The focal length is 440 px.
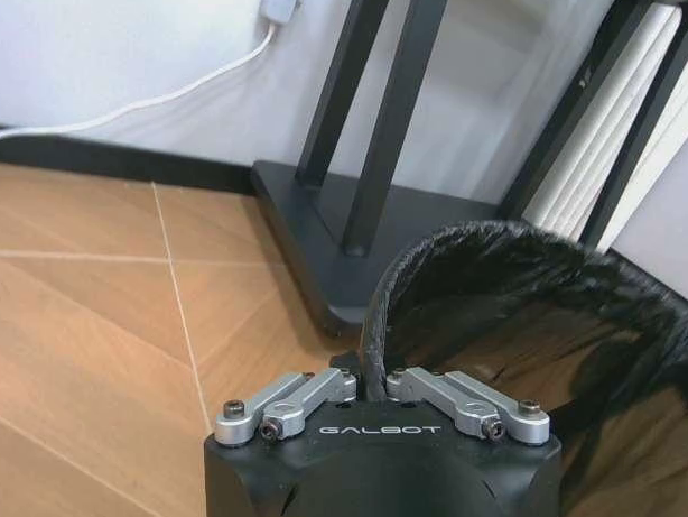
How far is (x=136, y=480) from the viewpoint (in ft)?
1.198

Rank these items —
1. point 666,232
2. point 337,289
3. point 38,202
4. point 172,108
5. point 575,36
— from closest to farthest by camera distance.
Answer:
point 337,289, point 38,202, point 172,108, point 575,36, point 666,232

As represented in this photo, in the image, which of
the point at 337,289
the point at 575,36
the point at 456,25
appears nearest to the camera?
the point at 337,289

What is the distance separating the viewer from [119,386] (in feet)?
1.414

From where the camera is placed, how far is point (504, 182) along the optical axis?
46.09 inches

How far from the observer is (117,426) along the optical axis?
1.303 feet

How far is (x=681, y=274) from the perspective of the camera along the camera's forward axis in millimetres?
1157

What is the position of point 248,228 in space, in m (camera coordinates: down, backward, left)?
(-0.053, -0.774, 0.167)

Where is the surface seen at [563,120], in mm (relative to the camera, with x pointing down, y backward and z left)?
(-289, -923, -459)

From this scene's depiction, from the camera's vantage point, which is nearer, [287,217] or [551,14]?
[287,217]

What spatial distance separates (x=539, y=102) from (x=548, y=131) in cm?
14.4

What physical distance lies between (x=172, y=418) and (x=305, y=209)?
1.240 feet

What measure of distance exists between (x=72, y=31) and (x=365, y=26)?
1.364ft

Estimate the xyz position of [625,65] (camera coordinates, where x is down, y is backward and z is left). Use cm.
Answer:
(-40.2, -91.6, -58.7)

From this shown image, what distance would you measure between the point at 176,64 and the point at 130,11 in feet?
0.295

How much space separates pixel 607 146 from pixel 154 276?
99.9 centimetres

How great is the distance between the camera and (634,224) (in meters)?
1.253

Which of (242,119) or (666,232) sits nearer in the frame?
(242,119)

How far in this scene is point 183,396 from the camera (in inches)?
17.65

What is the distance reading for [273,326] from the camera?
0.585m

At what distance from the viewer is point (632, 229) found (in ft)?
4.130

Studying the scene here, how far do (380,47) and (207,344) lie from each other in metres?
0.615

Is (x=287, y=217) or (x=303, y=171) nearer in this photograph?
(x=287, y=217)
